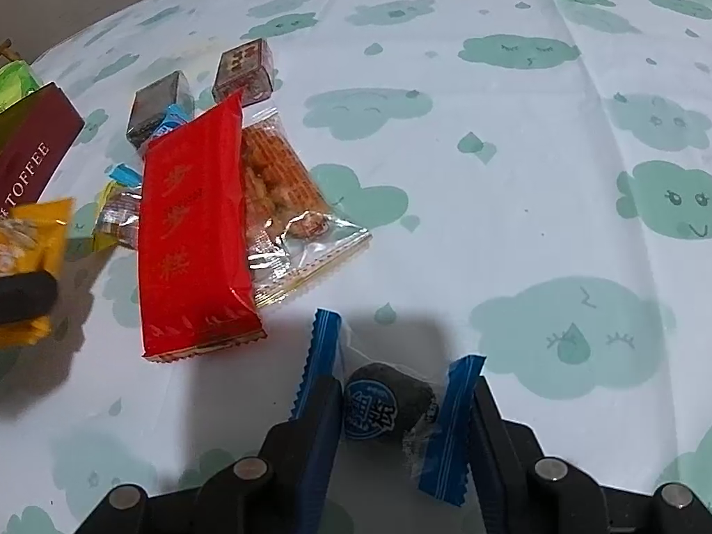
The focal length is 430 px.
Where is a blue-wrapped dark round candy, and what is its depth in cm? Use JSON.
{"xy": [385, 401], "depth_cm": 10.6}
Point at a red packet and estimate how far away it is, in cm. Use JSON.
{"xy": [195, 278], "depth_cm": 13.8}
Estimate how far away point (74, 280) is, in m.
0.18
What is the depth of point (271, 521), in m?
0.06
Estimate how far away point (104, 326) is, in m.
0.16
